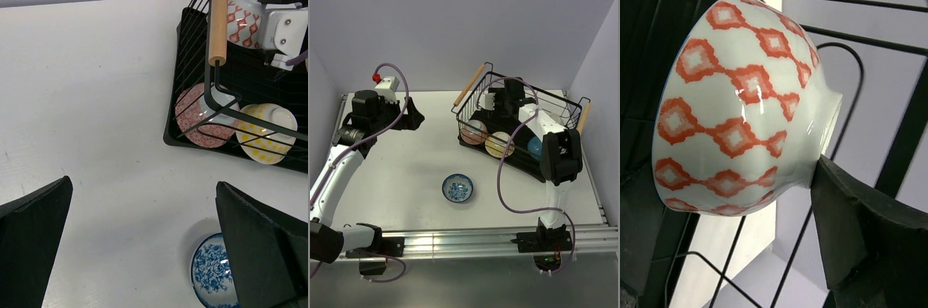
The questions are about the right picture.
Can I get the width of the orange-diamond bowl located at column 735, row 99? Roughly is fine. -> Looks like 3 in.
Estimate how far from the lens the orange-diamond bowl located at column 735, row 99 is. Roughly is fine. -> The camera is 4 in from the orange-diamond bowl located at column 735, row 99.
